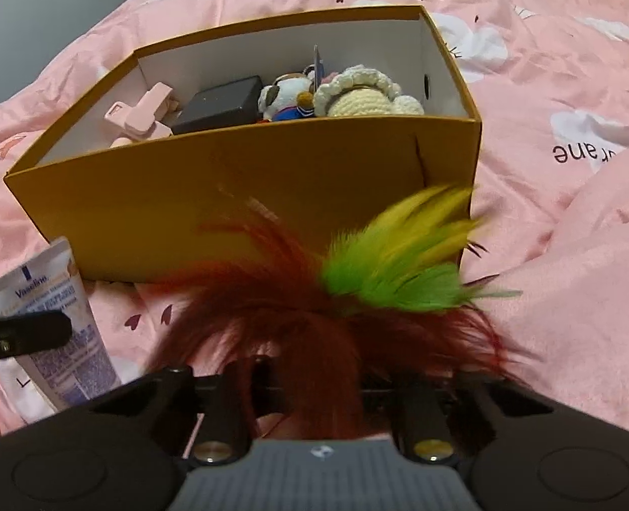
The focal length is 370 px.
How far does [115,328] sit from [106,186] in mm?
108

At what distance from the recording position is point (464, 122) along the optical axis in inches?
5.35

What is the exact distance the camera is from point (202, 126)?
307mm

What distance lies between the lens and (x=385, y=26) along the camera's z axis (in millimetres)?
285

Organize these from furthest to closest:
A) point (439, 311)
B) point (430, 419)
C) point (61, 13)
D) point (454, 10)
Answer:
point (61, 13) > point (454, 10) > point (439, 311) > point (430, 419)

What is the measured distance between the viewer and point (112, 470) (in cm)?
4.7

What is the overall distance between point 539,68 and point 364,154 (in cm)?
32.8

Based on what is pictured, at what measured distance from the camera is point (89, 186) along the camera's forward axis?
19.0 centimetres

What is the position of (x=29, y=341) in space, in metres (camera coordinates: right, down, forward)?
(-0.131, 0.040, 0.133)

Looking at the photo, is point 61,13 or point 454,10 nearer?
point 454,10

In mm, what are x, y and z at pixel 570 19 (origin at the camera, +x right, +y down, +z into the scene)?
(471, -436, 471)

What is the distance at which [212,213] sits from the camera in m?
0.194

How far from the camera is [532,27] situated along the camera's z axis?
1.296 feet

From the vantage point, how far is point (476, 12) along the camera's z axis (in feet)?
1.268

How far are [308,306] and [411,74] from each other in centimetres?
29.2

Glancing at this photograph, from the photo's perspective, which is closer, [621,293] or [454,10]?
[621,293]

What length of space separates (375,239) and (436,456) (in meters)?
0.079

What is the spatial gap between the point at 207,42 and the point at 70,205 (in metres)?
0.212

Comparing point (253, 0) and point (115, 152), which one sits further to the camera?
point (253, 0)

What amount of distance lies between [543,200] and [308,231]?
0.193 m

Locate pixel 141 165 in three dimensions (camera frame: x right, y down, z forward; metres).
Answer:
(-0.088, -0.046, 0.174)

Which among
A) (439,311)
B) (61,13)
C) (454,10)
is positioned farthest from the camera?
(61,13)

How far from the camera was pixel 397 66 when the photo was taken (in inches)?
12.33
